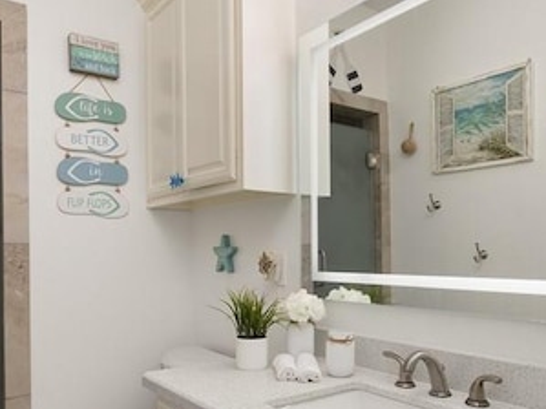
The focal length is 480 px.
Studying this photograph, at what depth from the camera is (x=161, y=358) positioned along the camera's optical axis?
229 cm

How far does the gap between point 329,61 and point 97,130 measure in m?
1.13

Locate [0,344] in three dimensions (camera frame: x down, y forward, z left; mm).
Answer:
(607, 2059, 1160)

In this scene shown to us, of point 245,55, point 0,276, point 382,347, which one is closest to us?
point 382,347

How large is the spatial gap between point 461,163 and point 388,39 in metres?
0.48

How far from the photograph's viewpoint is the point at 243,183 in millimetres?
1649

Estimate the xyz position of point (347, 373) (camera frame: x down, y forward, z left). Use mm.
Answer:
(506, 1378, -225)

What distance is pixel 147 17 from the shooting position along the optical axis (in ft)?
7.72

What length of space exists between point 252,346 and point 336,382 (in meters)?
0.31

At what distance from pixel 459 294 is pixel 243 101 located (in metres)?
0.92

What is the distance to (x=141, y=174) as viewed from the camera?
238 centimetres

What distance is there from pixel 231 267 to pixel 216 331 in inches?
13.4

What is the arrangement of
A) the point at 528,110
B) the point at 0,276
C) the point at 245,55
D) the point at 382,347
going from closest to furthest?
the point at 528,110 → the point at 382,347 → the point at 245,55 → the point at 0,276

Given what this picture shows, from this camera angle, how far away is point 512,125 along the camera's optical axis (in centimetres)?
120

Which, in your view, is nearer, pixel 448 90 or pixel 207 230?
pixel 448 90

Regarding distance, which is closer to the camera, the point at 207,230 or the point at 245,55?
the point at 245,55

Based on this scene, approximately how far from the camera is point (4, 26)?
2.13 metres

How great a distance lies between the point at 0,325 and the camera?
2066 mm

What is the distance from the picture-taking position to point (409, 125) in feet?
4.74

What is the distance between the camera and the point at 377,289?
4.92 feet

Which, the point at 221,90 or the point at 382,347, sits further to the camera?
the point at 221,90

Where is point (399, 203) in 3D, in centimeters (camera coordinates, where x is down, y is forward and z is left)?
(0, 146, -38)

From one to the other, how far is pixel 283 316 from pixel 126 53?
1.54 meters
